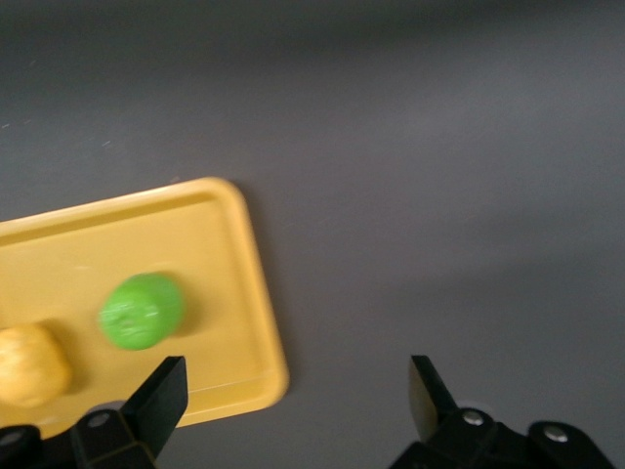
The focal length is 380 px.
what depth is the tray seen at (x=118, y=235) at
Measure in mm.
About 413 mm
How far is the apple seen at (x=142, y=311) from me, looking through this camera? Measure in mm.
About 361 mm
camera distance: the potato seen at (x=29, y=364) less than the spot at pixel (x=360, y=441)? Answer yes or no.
Yes
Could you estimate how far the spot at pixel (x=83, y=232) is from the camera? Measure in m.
About 0.41 m
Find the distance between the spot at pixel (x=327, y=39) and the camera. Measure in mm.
About 398 mm
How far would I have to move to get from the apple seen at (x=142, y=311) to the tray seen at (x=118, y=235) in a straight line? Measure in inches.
About 4 in
